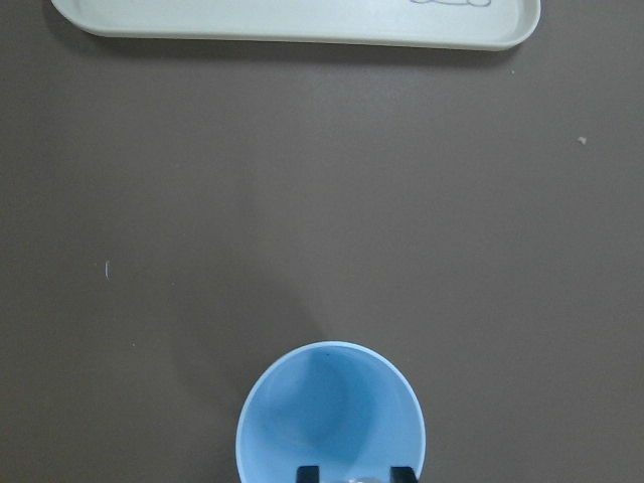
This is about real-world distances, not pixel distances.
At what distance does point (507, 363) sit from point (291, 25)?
24.9 centimetres

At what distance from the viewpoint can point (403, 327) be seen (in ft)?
0.92

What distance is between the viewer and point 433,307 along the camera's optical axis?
11.22 inches

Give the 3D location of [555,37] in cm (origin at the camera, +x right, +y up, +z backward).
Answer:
(16.3, 14.4, -32.5)

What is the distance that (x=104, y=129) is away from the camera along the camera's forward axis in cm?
26.6

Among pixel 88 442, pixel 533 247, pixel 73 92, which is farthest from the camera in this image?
pixel 533 247

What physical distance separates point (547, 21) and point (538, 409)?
26.1cm

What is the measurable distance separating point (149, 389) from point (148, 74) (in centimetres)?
18.0

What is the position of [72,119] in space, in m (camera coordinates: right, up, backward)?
(-0.141, 0.071, -0.264)

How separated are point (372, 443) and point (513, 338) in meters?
0.12

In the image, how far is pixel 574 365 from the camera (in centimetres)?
29.6

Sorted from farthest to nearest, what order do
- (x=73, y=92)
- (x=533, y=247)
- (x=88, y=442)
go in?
(x=533, y=247) → (x=73, y=92) → (x=88, y=442)

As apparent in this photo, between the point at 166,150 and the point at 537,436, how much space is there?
281 mm

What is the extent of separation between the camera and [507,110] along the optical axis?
31.1 centimetres

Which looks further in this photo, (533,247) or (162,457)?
(533,247)

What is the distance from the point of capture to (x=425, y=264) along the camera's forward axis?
11.33 inches

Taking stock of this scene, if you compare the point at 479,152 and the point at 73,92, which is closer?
the point at 73,92

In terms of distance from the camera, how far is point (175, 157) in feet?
0.89

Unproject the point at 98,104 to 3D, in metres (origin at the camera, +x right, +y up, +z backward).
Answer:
(-0.128, 0.080, -0.268)

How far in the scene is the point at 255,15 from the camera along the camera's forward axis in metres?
0.29

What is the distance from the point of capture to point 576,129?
1.045 ft

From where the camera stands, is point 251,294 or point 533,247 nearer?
point 251,294

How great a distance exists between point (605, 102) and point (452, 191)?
135 mm
